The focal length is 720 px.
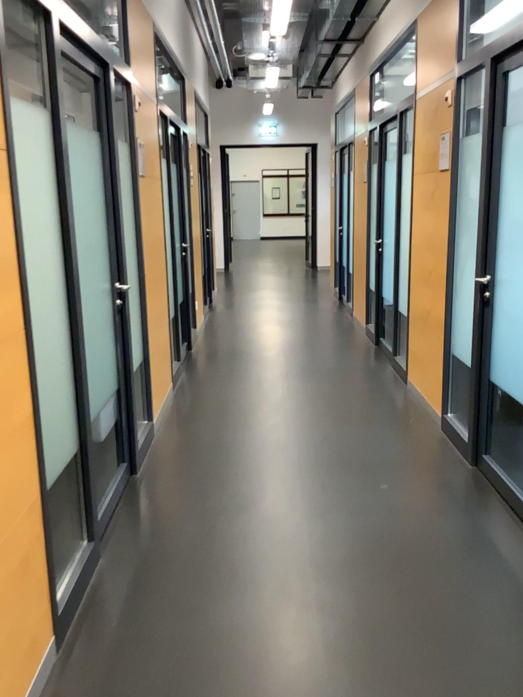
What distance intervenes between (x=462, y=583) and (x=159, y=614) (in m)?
1.13

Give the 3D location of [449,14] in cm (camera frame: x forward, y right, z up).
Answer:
(404, 104, 186)

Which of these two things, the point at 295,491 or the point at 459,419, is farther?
the point at 459,419

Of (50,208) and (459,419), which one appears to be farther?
(459,419)

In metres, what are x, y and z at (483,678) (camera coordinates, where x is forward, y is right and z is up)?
(2.16, 0.67, -1.00)

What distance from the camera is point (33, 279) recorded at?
225 cm

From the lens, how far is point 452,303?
4253 millimetres

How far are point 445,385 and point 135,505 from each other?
2.02 m

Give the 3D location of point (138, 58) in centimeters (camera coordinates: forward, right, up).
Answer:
(419, -70, 166)

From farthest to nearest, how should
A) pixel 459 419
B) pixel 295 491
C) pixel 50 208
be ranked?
1. pixel 459 419
2. pixel 295 491
3. pixel 50 208

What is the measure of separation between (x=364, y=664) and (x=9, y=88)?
6.61ft

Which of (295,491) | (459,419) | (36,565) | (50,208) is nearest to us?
(36,565)

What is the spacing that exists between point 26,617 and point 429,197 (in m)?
3.48

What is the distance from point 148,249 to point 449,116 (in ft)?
6.27

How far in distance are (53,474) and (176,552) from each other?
78cm

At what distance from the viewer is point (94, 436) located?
9.85 feet

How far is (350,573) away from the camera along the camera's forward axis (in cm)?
279

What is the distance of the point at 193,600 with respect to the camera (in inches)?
104

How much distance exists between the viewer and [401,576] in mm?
2758

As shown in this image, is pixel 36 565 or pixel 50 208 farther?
pixel 50 208

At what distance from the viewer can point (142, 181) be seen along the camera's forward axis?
416 centimetres

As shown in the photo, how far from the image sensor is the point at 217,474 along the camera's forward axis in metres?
3.85

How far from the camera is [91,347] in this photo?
3093 millimetres
